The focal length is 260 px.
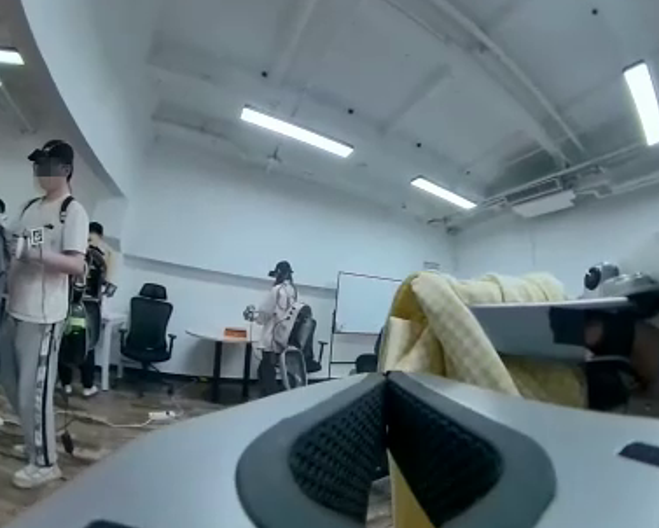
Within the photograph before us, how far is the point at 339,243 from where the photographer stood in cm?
389.0

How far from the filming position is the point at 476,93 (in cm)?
207.3

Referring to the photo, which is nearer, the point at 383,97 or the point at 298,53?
the point at 298,53

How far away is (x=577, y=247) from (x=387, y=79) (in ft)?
11.127

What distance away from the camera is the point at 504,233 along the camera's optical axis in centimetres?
383.5

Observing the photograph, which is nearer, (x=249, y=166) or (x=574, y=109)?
(x=574, y=109)

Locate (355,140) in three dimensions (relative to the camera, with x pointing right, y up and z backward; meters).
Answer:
(0.284, 1.514, -3.036)

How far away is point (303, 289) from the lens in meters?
3.612

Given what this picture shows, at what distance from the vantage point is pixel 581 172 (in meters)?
2.259

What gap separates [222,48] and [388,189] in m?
2.894

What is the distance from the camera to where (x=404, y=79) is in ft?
7.038

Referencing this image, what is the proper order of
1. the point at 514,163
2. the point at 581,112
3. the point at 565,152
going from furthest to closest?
the point at 514,163 > the point at 565,152 > the point at 581,112

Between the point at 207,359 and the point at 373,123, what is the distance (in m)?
3.475

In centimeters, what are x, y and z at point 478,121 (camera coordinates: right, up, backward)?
(162.8, 163.4, -242.6)

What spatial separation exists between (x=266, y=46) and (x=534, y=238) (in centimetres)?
434.9

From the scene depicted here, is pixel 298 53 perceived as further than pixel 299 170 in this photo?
No

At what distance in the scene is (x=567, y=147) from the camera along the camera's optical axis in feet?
7.628

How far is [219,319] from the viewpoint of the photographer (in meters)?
3.245

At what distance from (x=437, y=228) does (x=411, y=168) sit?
1713mm

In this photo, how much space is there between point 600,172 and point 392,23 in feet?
8.905

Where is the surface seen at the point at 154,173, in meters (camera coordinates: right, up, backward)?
(-2.191, 1.063, -2.983)

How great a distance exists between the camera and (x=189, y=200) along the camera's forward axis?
124.32 inches

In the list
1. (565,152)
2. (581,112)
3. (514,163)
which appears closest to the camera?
(581,112)
